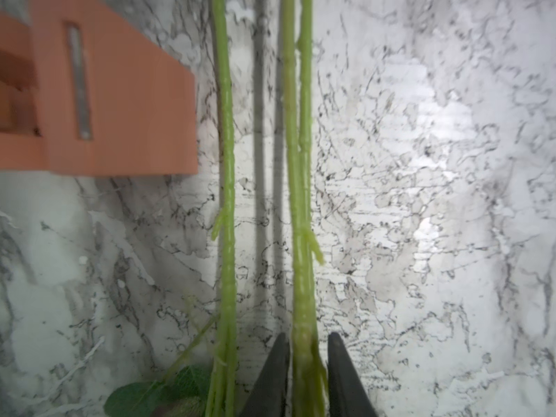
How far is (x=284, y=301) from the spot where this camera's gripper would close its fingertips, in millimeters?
30

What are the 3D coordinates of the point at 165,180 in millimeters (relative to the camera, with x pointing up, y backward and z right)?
(13, -122, -54)

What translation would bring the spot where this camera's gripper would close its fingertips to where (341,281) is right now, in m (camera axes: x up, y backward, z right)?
(0.017, -0.023, 0.022)

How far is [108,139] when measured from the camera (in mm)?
70

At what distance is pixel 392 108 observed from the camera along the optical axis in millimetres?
102

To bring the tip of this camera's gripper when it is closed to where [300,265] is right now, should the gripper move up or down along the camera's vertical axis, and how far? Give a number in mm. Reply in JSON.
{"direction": "up", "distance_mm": 25}

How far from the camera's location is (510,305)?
0.107 m

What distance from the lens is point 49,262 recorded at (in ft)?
0.448

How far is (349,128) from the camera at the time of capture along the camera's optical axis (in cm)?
10.6

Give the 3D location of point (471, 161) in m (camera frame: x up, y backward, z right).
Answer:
(0.021, -0.100, 0.091)

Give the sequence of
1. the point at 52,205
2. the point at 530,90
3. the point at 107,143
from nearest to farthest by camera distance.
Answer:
the point at 107,143 → the point at 530,90 → the point at 52,205

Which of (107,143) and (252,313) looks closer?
(107,143)

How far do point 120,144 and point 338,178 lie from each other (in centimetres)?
8.3

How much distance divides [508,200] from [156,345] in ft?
0.641

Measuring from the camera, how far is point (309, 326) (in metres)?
0.113

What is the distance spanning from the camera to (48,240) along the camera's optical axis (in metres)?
0.135

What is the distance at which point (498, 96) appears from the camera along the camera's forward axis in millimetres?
95

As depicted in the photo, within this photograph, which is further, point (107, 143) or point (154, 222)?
point (154, 222)

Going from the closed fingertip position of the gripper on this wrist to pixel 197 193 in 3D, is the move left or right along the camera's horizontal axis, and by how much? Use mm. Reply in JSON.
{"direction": "left", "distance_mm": 49}

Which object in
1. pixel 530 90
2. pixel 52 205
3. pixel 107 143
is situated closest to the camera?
pixel 107 143

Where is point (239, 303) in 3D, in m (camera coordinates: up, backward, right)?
(-0.047, -0.126, -0.019)

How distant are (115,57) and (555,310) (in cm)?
20.9

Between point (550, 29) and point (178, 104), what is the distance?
160 mm

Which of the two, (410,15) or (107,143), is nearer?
(107,143)

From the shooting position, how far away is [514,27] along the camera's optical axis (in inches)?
3.58

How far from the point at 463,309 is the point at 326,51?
0.447 ft

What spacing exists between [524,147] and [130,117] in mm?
159
